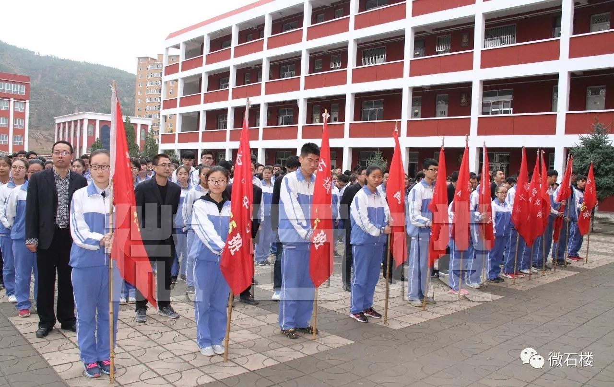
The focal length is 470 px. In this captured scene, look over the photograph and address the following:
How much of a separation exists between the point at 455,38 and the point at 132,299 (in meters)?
19.3

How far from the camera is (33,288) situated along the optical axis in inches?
267

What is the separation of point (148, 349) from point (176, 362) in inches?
18.7

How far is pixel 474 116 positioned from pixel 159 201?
1658cm

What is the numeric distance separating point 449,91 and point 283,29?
1228 centimetres

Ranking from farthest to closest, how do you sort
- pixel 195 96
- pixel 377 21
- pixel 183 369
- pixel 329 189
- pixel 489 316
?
pixel 195 96, pixel 377 21, pixel 489 316, pixel 329 189, pixel 183 369

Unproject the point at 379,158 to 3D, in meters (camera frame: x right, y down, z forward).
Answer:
(3.18, -1.56, 20.70)

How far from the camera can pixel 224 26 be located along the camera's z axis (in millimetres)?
30688

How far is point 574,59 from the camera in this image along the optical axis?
55.6 ft

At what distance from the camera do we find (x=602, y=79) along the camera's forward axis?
58.9ft

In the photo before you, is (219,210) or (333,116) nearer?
(219,210)

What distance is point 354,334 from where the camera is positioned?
537 cm

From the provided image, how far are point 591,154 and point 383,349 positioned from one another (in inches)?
565

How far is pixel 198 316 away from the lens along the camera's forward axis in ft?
14.8

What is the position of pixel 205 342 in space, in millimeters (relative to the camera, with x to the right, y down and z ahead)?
(-975, 1433, 4539)

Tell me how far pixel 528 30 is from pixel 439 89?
4344 mm

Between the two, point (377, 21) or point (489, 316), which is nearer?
point (489, 316)

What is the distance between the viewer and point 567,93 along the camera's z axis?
17.3 meters

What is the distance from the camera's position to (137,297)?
5.47 m

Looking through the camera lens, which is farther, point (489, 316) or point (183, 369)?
point (489, 316)

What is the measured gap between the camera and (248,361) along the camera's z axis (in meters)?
4.40

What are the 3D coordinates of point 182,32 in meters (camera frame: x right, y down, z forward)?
(-9.08, -11.68, 34.34)

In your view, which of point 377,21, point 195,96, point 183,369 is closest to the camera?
point 183,369
